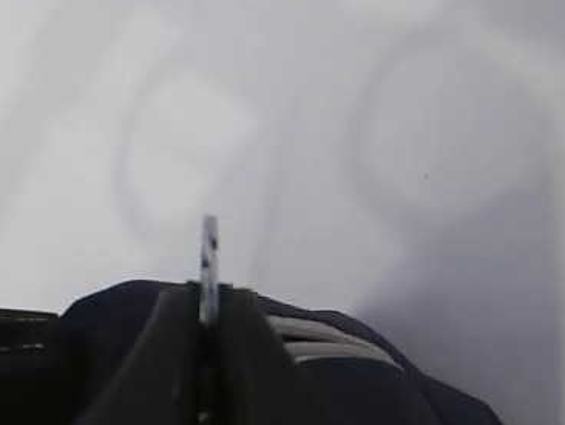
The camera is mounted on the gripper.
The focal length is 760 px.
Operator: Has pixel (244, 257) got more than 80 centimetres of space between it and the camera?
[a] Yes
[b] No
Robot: [b] No
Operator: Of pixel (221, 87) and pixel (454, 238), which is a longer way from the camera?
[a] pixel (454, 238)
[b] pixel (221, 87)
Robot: [b] pixel (221, 87)
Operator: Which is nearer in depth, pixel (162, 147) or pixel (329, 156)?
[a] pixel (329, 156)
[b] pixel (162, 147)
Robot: [a] pixel (329, 156)
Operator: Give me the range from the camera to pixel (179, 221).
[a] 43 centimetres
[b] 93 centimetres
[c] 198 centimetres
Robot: [a] 43 centimetres
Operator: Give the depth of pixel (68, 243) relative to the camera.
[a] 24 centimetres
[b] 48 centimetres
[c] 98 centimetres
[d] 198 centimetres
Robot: [b] 48 centimetres
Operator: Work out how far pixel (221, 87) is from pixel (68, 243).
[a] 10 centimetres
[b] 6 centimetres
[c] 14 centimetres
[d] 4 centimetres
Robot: [c] 14 centimetres
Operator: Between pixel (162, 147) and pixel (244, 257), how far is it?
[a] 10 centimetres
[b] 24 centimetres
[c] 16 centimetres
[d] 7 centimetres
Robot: [a] 10 centimetres
